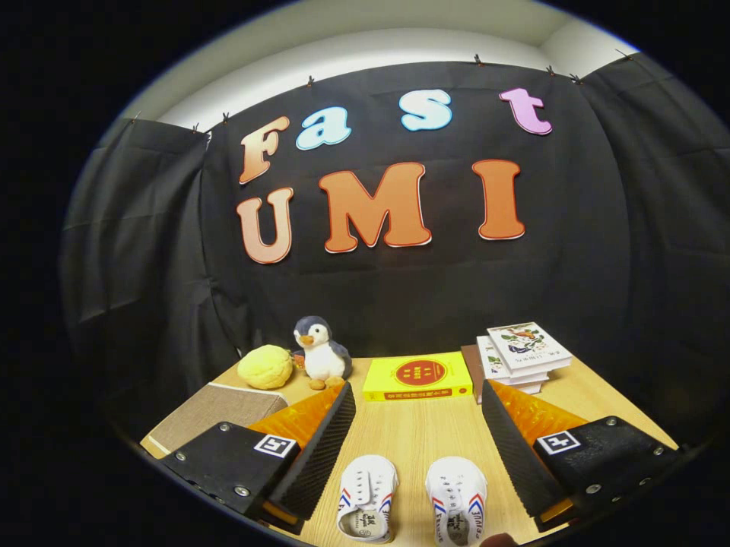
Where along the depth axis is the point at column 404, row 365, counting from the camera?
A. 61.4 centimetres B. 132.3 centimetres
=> A.
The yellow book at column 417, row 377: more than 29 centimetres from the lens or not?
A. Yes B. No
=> A.
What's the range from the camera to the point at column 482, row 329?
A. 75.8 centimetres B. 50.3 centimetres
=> A.
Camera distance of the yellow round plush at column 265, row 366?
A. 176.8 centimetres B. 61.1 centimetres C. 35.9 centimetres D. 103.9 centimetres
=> B.
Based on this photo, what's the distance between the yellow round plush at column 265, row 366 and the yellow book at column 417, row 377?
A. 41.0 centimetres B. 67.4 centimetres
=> A.
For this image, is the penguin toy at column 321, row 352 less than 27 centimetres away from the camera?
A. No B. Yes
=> A.
